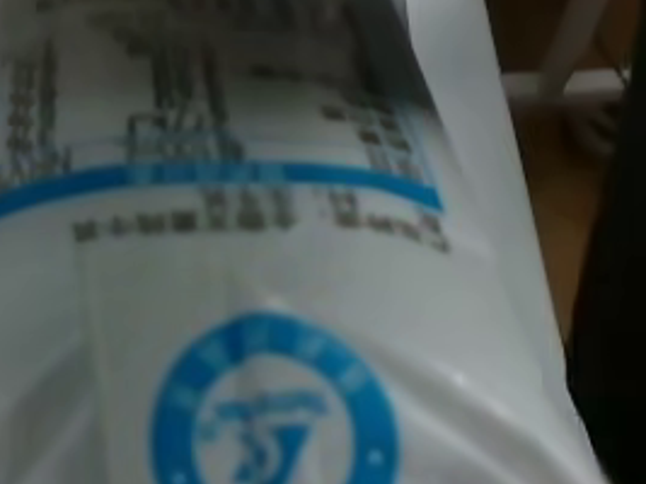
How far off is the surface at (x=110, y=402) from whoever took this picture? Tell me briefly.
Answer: It's 8.0 centimetres away.
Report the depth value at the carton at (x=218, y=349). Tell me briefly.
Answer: 8.2 centimetres from the camera.
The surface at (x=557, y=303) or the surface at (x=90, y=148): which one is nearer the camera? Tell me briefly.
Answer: It's the surface at (x=90, y=148).
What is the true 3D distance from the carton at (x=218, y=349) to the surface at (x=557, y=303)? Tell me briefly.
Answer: ~33.7 centimetres
